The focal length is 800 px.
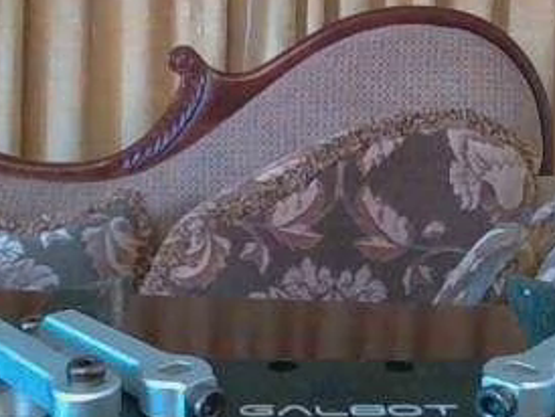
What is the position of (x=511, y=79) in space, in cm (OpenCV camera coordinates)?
(50.1, -27.5, 167.1)

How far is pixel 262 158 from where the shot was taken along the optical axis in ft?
5.369

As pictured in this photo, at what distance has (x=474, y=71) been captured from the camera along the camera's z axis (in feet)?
5.412

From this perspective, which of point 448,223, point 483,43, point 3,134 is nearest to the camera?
point 448,223

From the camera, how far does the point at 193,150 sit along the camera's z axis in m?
1.704

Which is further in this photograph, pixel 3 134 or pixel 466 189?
pixel 3 134

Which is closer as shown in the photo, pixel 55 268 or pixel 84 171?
pixel 55 268

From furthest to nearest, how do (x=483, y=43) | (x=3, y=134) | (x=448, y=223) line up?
(x=3, y=134)
(x=483, y=43)
(x=448, y=223)

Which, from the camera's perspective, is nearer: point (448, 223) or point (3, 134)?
point (448, 223)

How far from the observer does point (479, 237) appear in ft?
4.698

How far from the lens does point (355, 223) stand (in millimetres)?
1449

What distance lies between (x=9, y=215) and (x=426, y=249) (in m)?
0.807

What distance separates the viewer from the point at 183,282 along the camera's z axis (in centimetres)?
144.7

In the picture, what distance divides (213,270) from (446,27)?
0.728 meters

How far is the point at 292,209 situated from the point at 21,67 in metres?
1.102

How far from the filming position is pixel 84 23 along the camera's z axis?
2.153 meters

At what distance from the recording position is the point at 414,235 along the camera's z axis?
1.439 metres

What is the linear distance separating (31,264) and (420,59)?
0.877 m

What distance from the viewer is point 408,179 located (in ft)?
4.750

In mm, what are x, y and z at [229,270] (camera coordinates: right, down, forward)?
(-84, 107, 1440)

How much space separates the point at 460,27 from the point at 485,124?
1.002 feet

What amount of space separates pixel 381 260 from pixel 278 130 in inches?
14.98

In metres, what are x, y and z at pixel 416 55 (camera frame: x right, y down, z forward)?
(0.294, -0.324, 1.653)
